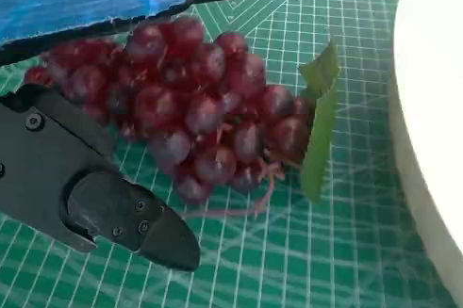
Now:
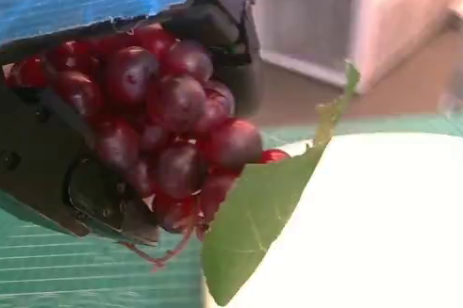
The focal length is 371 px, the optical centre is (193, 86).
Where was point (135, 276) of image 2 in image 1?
[280, 72]
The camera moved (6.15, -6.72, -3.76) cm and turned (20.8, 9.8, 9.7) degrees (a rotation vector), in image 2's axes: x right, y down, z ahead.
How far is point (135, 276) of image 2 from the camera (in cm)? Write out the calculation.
In image 1: (280, 72)
Lens distortion: small
Corrected for the turn = (280, 72) rotated by (-20.8, -9.8, -9.7) degrees = (225, 200)
Parallax in x = 225 − 135 = 90 px
Pixels from centre = 225 − 193 = 32 px
Depth = (focal length × move right − pixels from centre × move ahead) / parallax = (371 × 6.15 − 32 × (-3.76)) / 90 = (2281.65 − (-120.32)) / 90 = 2401.97 / 90 = 26.7 cm
